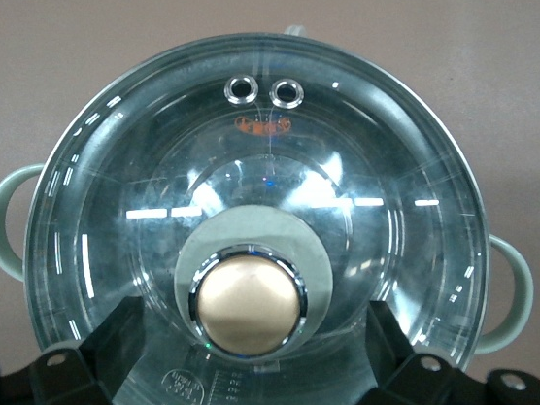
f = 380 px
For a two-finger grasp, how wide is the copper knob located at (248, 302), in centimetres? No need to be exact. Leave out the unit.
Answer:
4
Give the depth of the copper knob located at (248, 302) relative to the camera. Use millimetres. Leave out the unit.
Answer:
136
